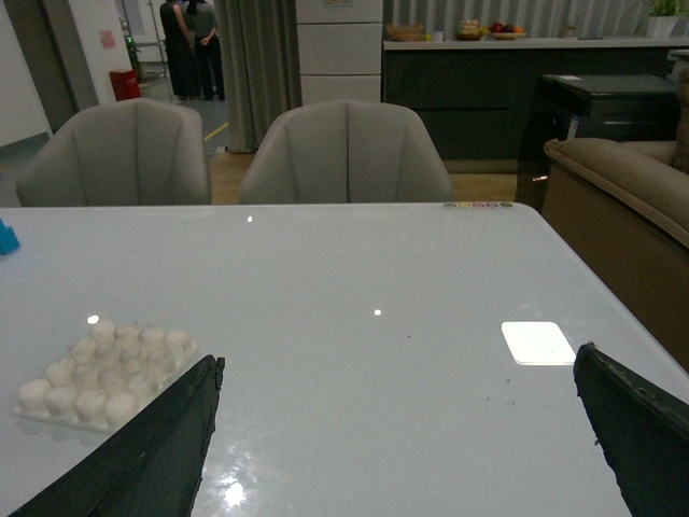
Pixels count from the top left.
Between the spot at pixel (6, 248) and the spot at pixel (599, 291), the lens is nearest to the spot at pixel (599, 291).
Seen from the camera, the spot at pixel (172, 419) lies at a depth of 7.8cm.
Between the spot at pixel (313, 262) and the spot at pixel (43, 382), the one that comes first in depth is the spot at pixel (43, 382).
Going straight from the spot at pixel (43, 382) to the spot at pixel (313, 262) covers 38.5cm.
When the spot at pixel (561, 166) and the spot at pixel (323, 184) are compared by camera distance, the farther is the spot at pixel (561, 166).
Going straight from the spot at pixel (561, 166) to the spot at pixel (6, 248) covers 165.1cm.
